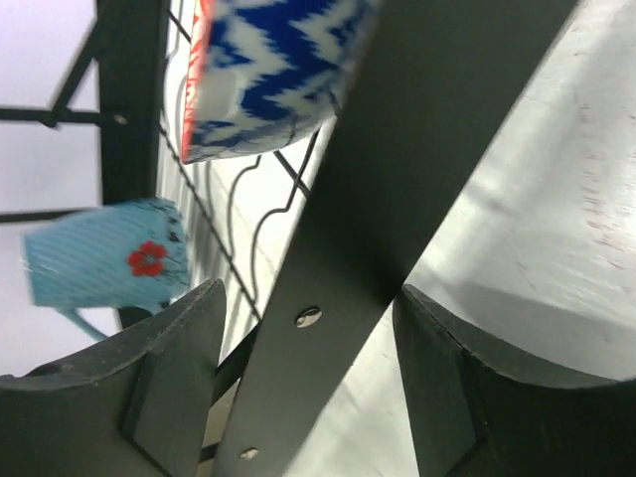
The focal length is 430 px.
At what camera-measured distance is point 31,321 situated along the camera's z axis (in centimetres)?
51.4

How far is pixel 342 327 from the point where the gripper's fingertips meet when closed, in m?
0.017

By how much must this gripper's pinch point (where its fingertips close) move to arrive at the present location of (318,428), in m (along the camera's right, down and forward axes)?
(0.003, 0.092, 0.099)

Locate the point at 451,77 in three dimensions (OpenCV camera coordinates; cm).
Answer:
(2.8, -3.4, 9.1)

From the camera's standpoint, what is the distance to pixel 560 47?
0.114 m

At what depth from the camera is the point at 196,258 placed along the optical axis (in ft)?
1.262

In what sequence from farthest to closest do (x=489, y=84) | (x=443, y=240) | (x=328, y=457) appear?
(x=328, y=457), (x=443, y=240), (x=489, y=84)

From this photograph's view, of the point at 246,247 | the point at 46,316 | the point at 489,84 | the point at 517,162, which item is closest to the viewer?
the point at 489,84

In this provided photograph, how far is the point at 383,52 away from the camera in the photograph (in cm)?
8.2

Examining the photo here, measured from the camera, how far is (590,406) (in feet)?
0.148

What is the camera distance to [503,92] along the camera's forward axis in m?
0.100

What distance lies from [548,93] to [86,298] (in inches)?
11.96

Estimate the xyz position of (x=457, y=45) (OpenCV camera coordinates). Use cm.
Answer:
(2.8, -3.9, 8.7)

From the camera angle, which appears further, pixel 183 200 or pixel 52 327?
pixel 52 327

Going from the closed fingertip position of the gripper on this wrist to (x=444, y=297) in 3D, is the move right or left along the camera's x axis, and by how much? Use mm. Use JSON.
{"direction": "right", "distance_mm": 50}

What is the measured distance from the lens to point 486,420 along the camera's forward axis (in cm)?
7.0

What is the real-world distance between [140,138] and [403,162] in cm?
33.9

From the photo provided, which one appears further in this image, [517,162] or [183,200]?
[183,200]

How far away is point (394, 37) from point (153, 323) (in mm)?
82

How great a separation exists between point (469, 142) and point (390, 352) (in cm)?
11.0

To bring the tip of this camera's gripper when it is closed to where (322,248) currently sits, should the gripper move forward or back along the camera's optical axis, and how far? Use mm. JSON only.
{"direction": "back", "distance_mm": 37}

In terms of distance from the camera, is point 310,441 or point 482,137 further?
point 310,441

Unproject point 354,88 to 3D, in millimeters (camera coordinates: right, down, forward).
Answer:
(7, -30, 85)

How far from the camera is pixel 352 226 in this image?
0.364 feet

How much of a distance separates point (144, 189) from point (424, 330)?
35.7 centimetres

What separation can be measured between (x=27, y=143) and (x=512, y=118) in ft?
1.639

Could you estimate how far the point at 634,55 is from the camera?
0.332ft
